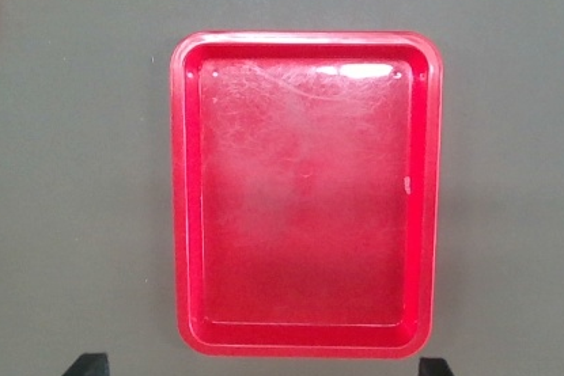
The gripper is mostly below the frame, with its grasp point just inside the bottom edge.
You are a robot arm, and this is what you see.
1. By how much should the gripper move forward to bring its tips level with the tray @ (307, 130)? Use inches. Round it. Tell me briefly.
Estimated 16 inches.
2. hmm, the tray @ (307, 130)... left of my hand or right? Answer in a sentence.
I'd say right.
